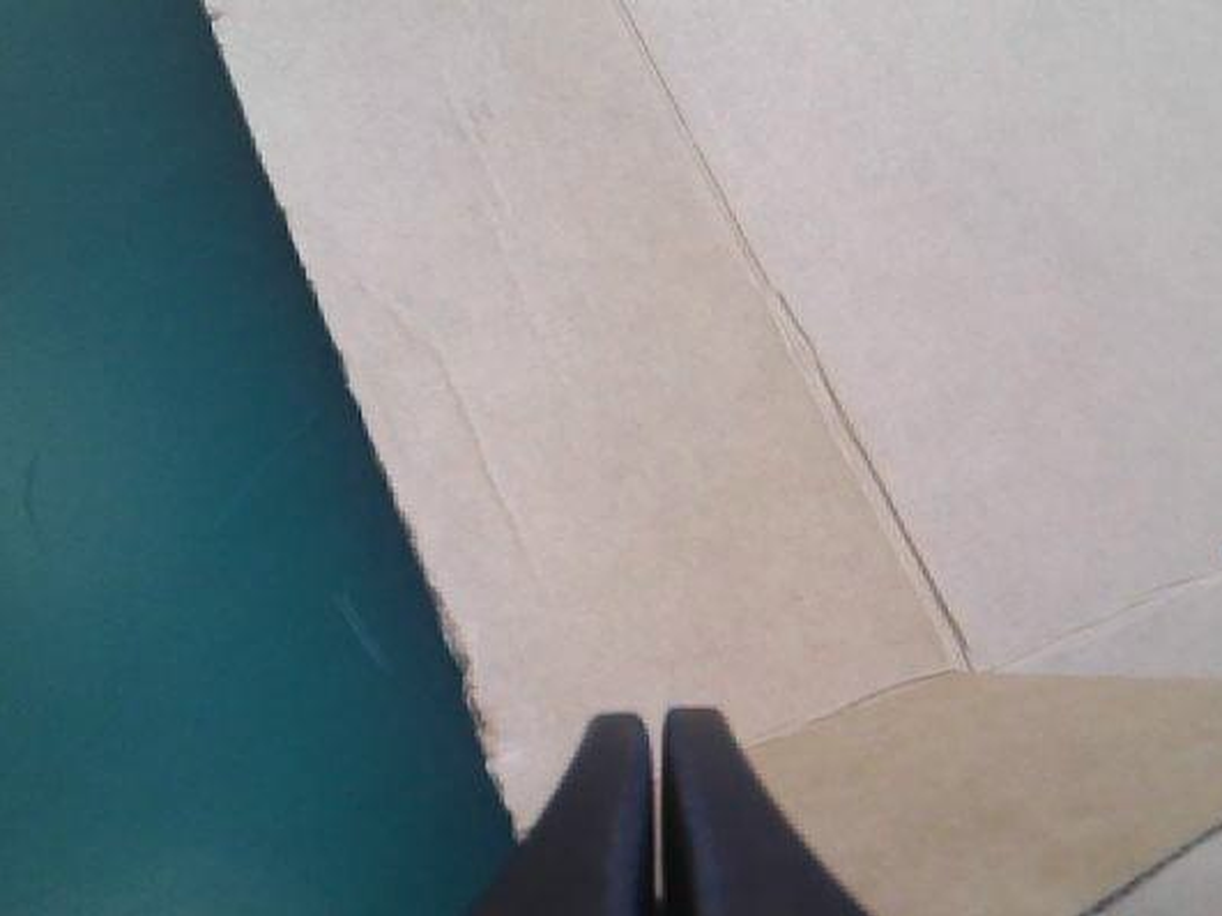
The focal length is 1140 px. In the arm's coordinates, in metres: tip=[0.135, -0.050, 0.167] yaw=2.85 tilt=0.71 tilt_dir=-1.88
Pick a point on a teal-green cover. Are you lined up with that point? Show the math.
Teal-green cover: at (130, 578)
Going straight down, the gripper lands at: (653, 841)
Error right in the picture ≈ -0.096 m
Error up in the picture ≈ 0.049 m
Picture right, in the arm's axes = (cos(yaw), sin(yaw)) = (cos(2.85), sin(2.85)) = (-0.958, 0.287)
Picture up, in the arm's axes = (-sin(yaw), cos(yaw)) = (-0.287, -0.958)
Move = error right × picture right + error up × picture up = -0.096 × (-0.958, 0.287) + 0.049 × (-0.287, -0.958) = (0.078, -0.074) m
New position = tip + move = (0.135, -0.050) + (0.078, -0.074) = (0.213, -0.124) m
Distance to move = √(0.078² + (-0.074)²) = 0.108 m
Lined up (within 0.02 m)? 0.108 ≥ 0.02, so no
